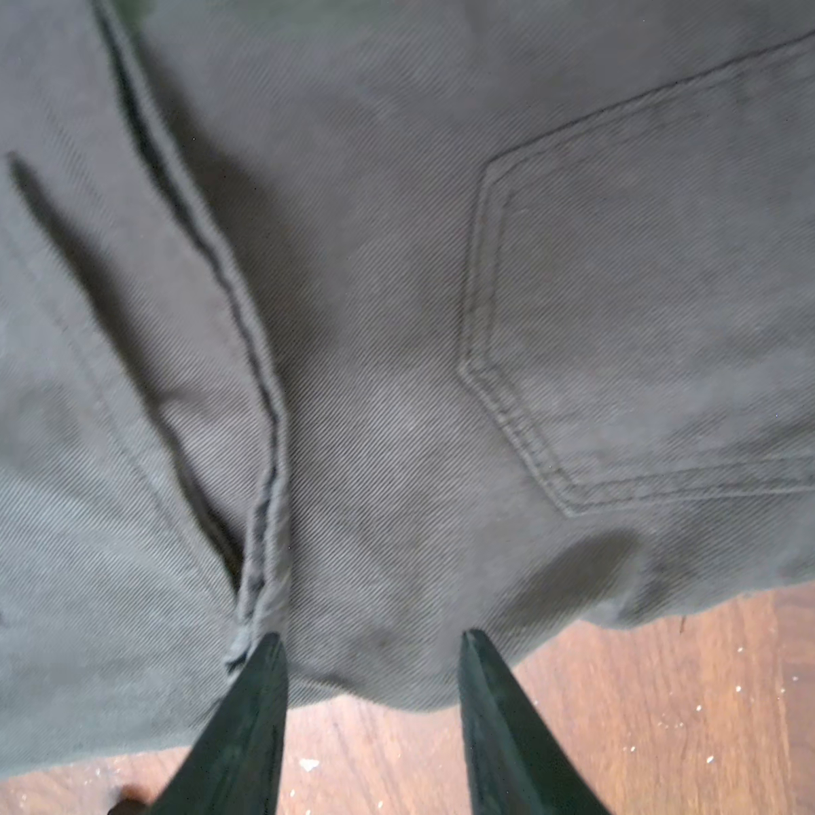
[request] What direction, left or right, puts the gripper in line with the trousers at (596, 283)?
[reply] right
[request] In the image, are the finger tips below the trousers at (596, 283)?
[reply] yes
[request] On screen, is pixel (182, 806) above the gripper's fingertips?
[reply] no
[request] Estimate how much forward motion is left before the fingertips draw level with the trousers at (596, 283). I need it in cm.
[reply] 8.3 cm
